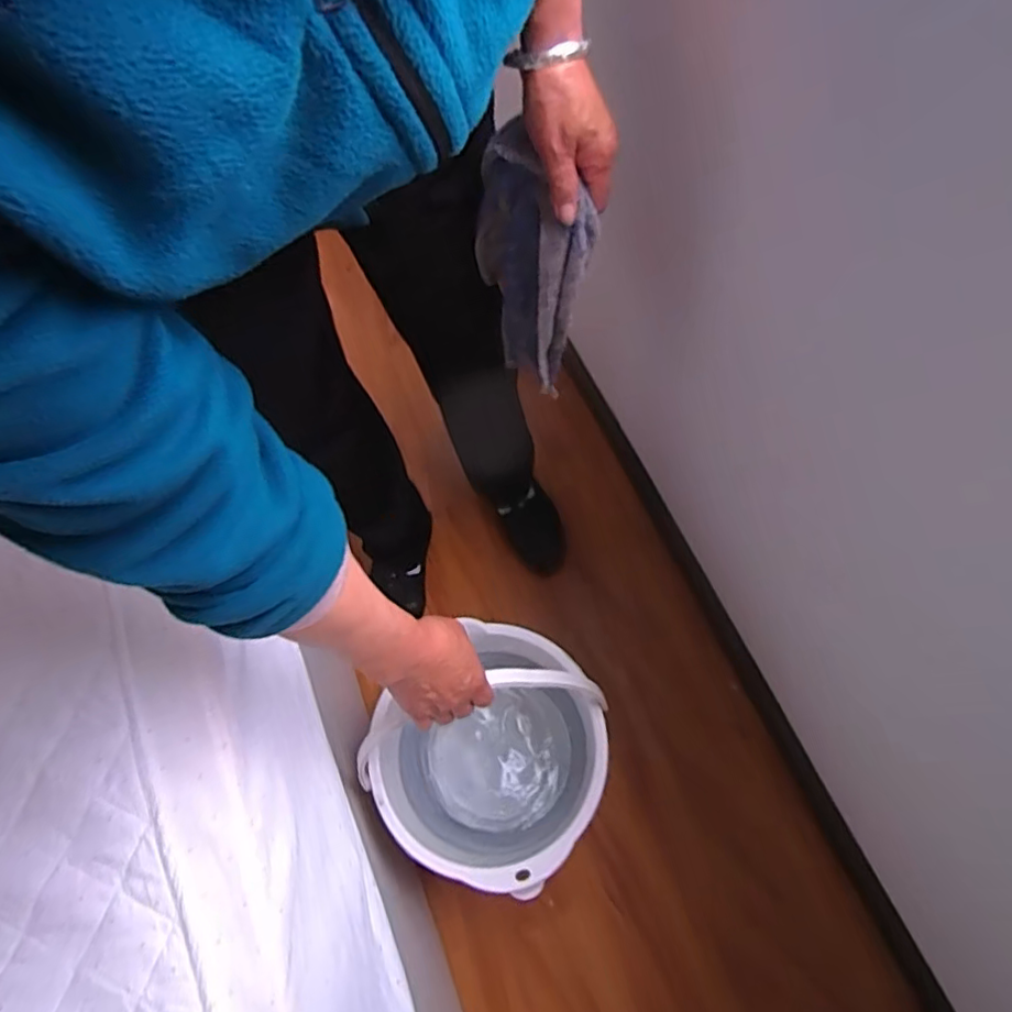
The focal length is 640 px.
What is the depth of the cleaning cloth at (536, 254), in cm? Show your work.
Endpoints: (515, 116), (552, 393)
Physical size ~ 25.6 cm
Size in the image = sqrt((552 - 515)**2 + (393 - 116)**2) = 279 px
Depth = focal length * physical size / size in the image = 640 * 25.6 / 279 = 58.7 cm
